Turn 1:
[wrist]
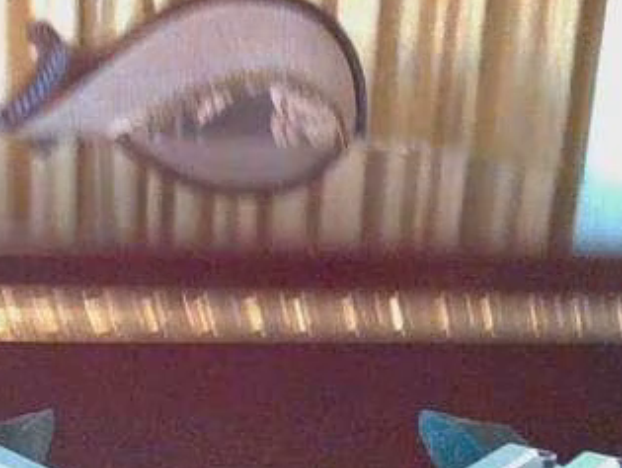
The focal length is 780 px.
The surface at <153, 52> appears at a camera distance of 1.8 metres.
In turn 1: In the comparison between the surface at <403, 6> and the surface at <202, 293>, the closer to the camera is the surface at <202, 293>.
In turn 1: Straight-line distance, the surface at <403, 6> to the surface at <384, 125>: 0.4 metres.
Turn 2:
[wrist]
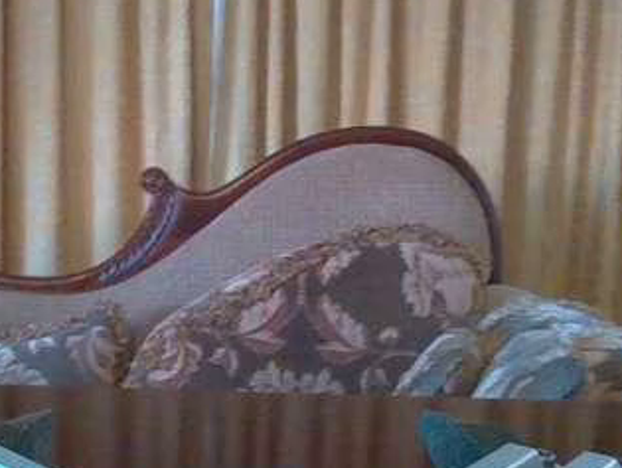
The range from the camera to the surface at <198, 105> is 2.2 metres.
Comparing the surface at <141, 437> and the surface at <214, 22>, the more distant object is the surface at <214, 22>.
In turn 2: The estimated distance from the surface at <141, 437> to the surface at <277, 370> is 1.0 metres.
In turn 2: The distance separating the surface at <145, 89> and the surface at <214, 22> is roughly 0.3 metres.
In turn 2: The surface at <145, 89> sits 2.2 metres from the camera.
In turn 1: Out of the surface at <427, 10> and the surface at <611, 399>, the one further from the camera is the surface at <427, 10>.
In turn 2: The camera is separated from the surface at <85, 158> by 2.3 metres.
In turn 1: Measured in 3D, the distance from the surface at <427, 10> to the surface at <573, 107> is 0.6 metres.
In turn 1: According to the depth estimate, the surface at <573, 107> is 2.7 metres from the camera.
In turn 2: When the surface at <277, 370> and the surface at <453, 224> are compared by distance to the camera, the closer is the surface at <277, 370>.
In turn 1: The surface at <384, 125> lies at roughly 2.6 metres from the camera.
